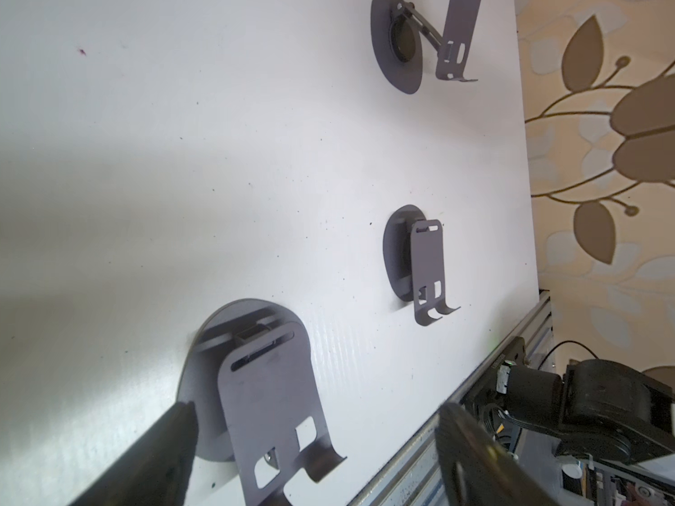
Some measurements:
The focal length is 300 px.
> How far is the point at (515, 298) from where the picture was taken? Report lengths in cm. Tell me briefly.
I'd say 49.8 centimetres.
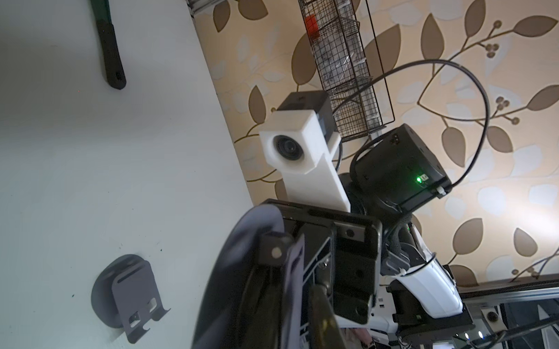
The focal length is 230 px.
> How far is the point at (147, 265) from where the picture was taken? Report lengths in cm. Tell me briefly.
I'd say 36.5 centimetres.
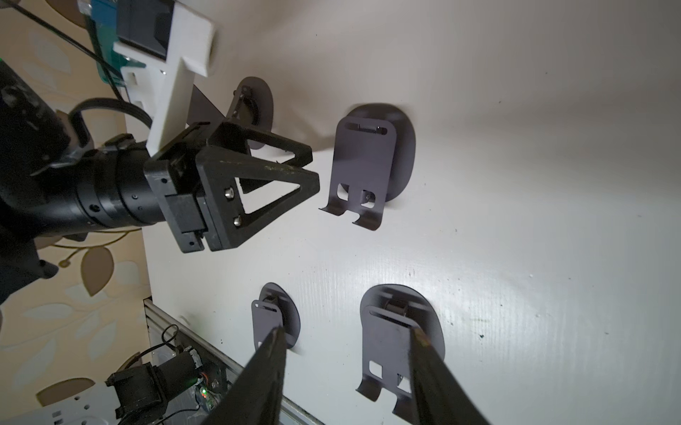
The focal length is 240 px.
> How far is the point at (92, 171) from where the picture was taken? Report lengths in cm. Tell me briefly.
I'd say 17.9 centimetres.
